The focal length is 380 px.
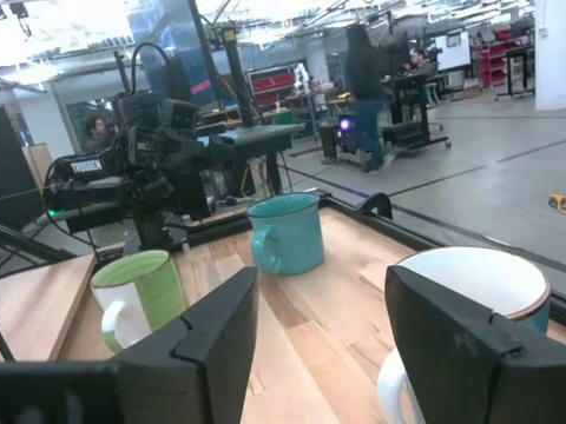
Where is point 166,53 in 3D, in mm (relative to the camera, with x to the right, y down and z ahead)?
(-346, -473, 1141)

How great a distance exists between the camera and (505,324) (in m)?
0.069

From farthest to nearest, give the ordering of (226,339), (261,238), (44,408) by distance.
(261,238) → (226,339) → (44,408)

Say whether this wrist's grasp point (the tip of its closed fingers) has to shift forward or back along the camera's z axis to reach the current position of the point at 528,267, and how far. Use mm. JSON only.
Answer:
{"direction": "forward", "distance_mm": 126}

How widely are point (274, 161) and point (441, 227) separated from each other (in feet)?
5.077

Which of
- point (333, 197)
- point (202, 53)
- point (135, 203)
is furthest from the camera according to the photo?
point (202, 53)

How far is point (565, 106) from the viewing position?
4775 mm

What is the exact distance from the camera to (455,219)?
2.674 meters

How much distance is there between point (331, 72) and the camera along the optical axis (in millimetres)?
5221

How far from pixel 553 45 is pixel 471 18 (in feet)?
3.526

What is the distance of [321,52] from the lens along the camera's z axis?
5.176 meters

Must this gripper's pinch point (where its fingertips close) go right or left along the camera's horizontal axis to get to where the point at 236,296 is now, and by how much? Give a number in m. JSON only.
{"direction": "left", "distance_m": 0.022}

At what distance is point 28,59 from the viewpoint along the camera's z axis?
461.8 centimetres

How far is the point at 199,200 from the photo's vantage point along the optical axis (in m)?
1.118

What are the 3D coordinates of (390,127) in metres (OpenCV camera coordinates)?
(1.303, -1.016, 4.606)

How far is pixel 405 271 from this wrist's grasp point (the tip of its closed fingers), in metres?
0.023

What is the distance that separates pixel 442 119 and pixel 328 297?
558.1cm

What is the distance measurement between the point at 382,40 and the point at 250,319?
5191 mm

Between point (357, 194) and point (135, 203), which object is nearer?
point (135, 203)

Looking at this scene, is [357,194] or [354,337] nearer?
[354,337]

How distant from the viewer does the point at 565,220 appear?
7.647 feet

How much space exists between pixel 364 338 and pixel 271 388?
0.106 meters

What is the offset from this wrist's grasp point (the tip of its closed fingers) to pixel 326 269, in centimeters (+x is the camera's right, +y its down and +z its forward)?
(5.1, 6.4, 44.3)

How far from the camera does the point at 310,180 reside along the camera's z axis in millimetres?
4342

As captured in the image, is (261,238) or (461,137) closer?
(261,238)

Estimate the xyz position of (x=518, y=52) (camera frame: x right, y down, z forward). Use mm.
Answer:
(3166, -2148, 5083)

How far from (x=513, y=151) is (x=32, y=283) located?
430.4 centimetres
